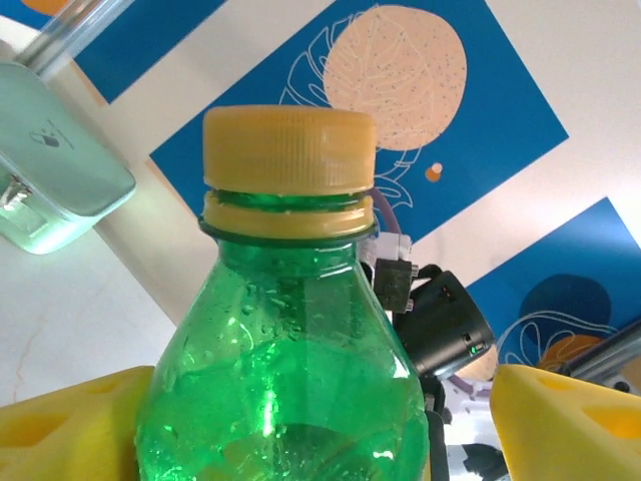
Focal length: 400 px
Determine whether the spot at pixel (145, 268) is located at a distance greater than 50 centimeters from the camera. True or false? true
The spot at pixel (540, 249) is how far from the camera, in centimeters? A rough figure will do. around 70 centimeters
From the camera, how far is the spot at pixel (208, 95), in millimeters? around 690 millimeters
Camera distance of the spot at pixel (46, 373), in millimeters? around 447 millimeters
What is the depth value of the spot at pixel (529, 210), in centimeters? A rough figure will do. around 69 centimeters
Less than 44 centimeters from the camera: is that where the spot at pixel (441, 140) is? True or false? false
